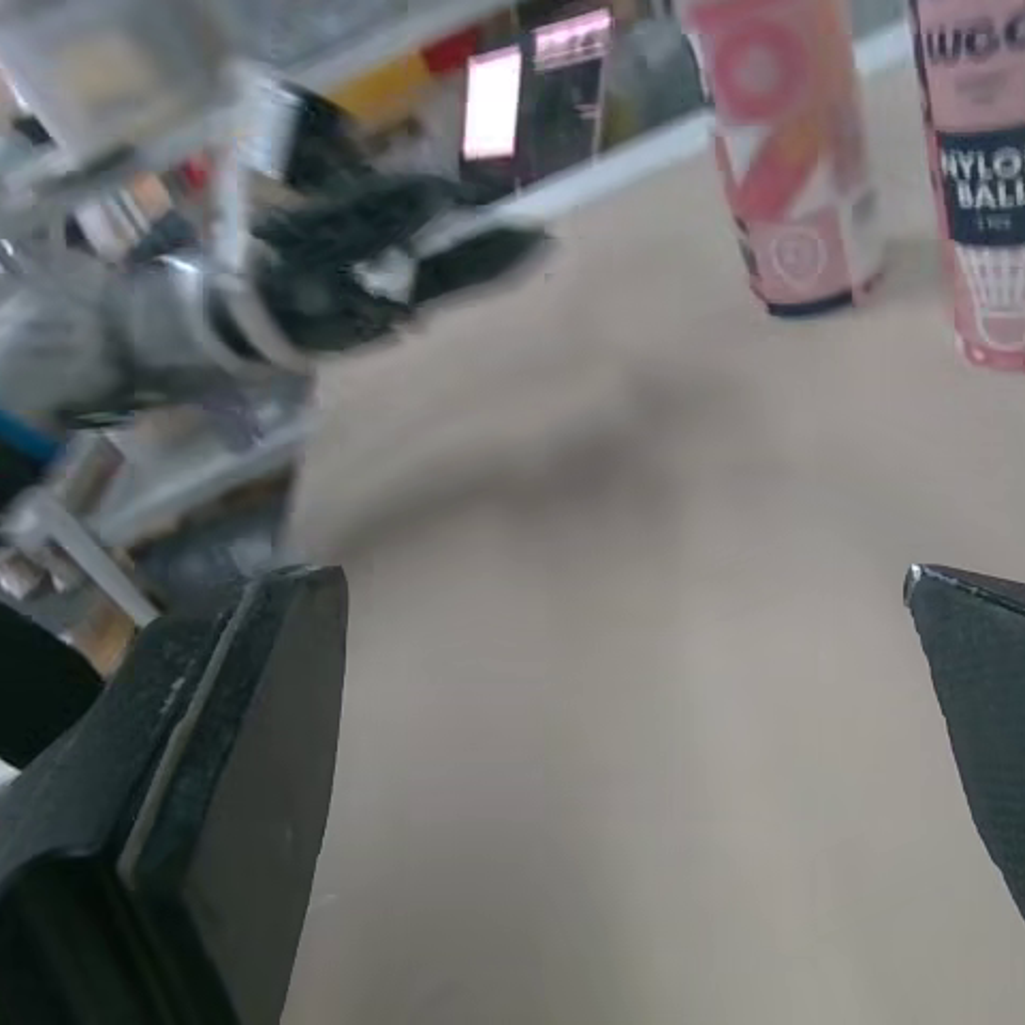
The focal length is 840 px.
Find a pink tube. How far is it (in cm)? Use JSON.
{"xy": [774, 58], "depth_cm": 33.0}
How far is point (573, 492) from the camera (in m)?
0.356
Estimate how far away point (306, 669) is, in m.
0.080
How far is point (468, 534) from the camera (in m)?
0.360
